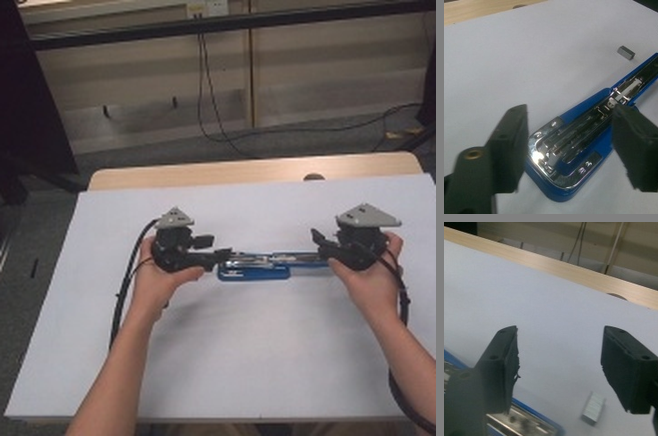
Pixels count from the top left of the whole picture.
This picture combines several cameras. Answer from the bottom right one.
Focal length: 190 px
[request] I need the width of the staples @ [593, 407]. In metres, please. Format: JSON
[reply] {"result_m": 0.013}
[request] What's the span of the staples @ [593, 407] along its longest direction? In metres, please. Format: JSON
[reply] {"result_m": 0.027}
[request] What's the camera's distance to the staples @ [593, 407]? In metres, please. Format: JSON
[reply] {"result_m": 0.165}
